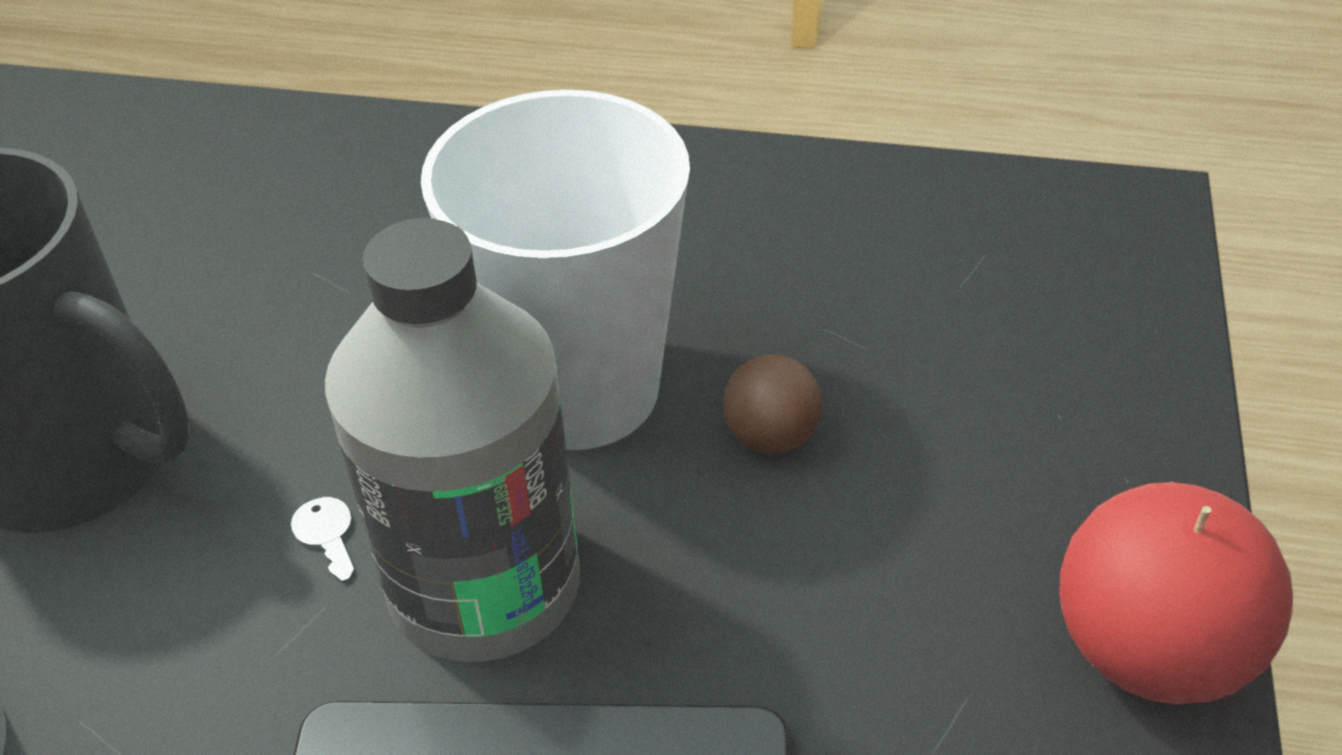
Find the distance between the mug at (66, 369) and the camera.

48.2 cm

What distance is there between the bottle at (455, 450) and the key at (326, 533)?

13.4 cm

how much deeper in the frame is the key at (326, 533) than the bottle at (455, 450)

11.2 cm

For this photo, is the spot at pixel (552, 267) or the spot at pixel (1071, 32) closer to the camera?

the spot at pixel (552, 267)

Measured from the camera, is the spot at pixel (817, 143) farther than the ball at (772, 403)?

yes

